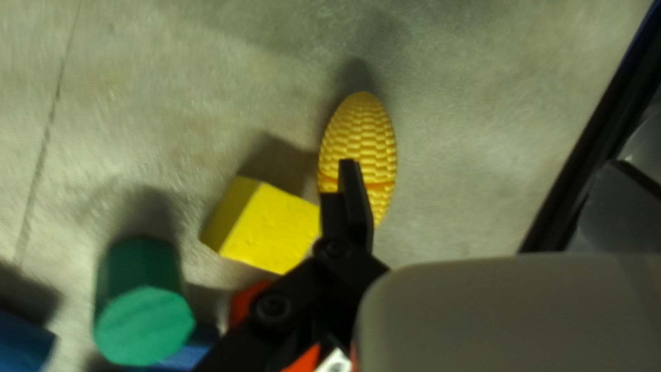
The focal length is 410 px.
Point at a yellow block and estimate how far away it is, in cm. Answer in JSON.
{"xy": [260, 232], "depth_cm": 18.3}
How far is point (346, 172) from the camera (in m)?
0.14
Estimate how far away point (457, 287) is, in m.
0.08
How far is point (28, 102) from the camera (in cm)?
15.6
